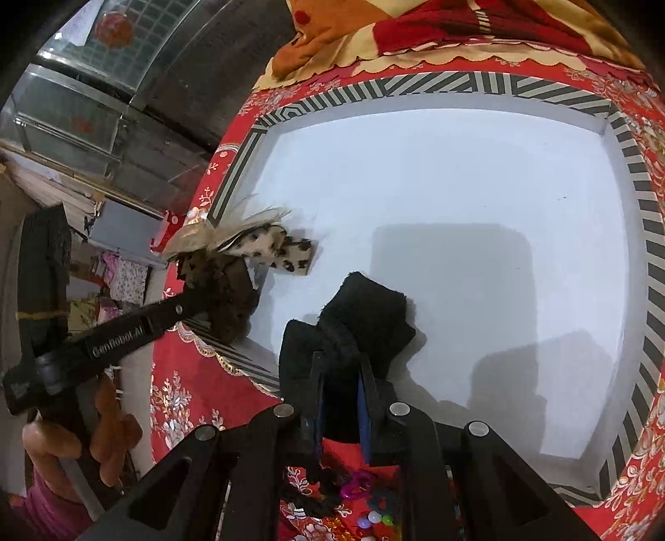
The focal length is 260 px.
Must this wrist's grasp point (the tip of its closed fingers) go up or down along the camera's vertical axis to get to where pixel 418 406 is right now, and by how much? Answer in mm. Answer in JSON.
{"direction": "down", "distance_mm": 23}

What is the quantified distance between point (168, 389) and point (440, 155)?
39.0 centimetres

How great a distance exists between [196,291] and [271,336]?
0.216 feet

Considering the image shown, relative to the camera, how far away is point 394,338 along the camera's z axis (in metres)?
0.12

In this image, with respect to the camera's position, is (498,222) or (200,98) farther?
(200,98)

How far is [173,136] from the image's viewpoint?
787 mm

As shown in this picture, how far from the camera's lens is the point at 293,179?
8.47 inches

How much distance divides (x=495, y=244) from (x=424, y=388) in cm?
8.7

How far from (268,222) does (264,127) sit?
0.504 ft

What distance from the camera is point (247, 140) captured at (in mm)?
224

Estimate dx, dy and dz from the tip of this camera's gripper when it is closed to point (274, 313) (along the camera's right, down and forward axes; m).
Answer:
(-0.047, -0.022, 0.060)

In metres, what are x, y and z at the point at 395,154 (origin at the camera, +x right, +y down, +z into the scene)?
(0.044, -0.103, 0.163)

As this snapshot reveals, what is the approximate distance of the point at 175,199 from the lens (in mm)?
1650

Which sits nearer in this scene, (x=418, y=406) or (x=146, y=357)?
(x=418, y=406)

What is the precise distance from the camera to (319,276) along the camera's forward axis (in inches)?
6.86

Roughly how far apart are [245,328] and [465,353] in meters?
0.16

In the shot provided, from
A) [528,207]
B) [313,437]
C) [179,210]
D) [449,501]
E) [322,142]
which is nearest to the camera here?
[449,501]

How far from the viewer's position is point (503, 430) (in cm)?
9.6

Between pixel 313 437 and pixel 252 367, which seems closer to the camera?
pixel 313 437

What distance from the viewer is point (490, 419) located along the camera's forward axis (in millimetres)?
101

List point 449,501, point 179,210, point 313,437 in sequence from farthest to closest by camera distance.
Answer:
1. point 179,210
2. point 313,437
3. point 449,501

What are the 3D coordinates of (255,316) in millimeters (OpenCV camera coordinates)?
(-65, 17, 200)

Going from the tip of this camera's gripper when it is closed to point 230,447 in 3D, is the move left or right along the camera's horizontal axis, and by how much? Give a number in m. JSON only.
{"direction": "left", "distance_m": 0.033}

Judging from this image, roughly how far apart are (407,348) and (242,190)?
220 millimetres

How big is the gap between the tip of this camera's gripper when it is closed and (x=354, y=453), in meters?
0.06

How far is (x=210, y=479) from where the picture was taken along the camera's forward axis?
0.05 metres

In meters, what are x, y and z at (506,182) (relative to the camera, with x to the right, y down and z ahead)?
(0.103, -0.068, 0.118)
